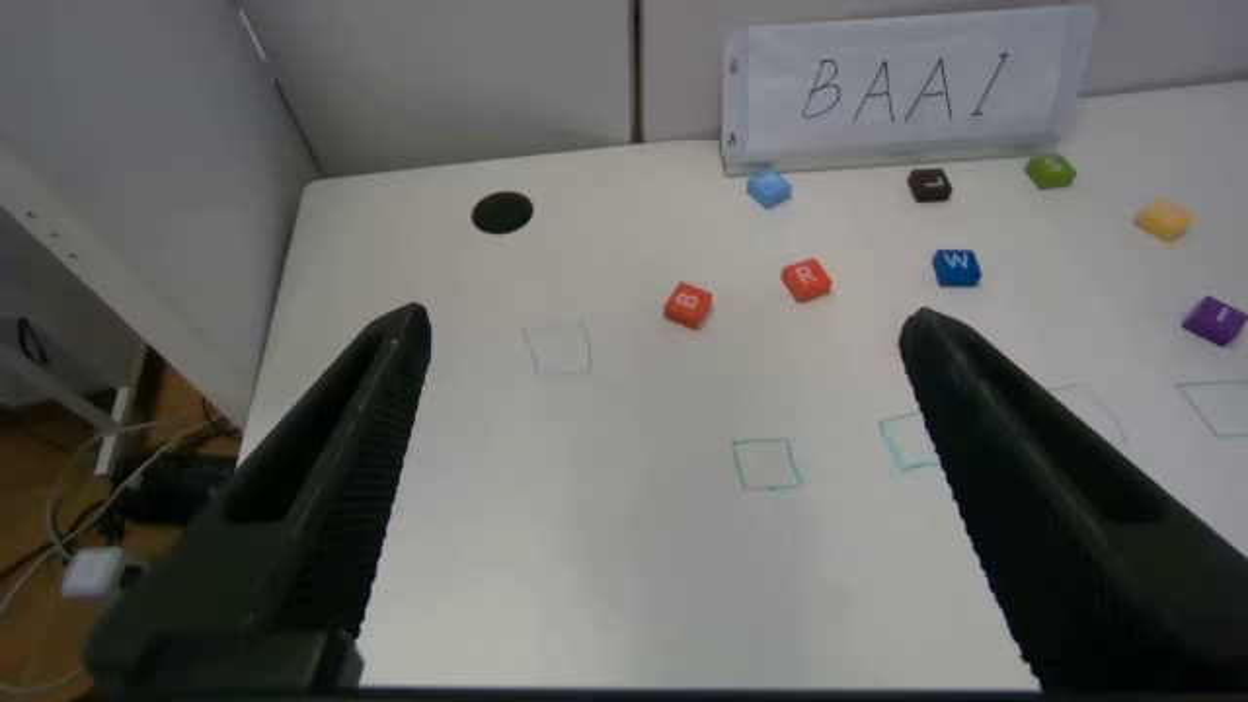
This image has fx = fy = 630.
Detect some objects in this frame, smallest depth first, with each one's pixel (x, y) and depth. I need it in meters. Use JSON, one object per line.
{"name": "purple cube", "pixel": [1213, 320], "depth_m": 0.482}
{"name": "red cube", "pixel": [687, 305], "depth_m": 0.508}
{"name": "red cube", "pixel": [806, 279], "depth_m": 0.520}
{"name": "blue cube", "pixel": [952, 268], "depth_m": 0.522}
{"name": "yellow cube", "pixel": [1165, 219], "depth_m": 0.547}
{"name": "black cube", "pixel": [931, 184], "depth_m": 0.580}
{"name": "blue cube", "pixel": [769, 188], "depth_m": 0.585}
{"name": "green cube", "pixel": [1048, 170], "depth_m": 0.588}
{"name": "white paper sign", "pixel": [983, 82], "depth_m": 0.594}
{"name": "white power adapter", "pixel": [94, 574], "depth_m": 0.991}

